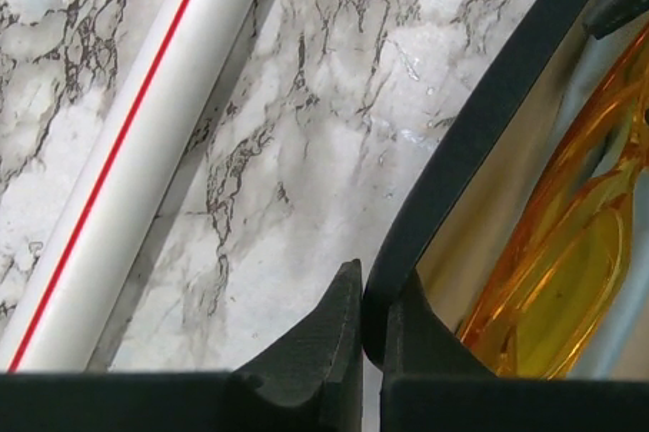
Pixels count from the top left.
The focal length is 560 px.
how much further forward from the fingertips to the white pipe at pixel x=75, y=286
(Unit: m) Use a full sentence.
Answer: Counting only the direction the gripper points, the white pipe at pixel x=75, y=286 is ahead of the jaw tips by 0.007 meters.
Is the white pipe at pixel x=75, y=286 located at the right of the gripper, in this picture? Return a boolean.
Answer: false
